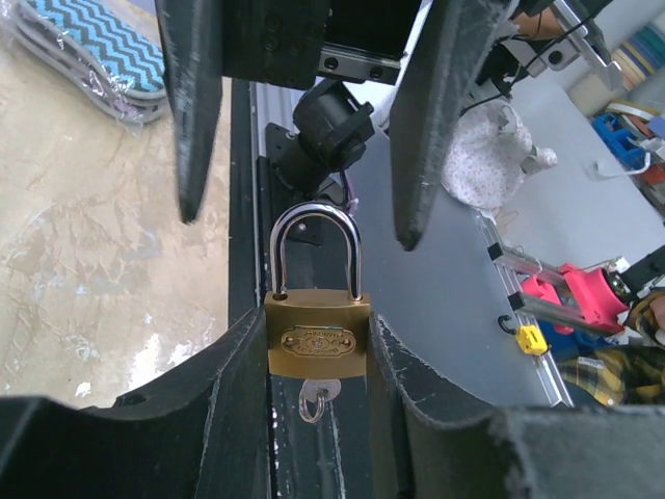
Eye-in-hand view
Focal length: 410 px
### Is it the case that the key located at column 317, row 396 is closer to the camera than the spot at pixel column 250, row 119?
Yes

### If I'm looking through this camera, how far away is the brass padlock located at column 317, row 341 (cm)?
14.2 cm

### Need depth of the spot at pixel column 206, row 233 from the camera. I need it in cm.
42.0 cm

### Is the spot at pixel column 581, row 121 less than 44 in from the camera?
No

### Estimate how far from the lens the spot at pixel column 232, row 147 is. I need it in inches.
20.4 in

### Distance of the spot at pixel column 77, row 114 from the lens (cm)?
39.8 cm

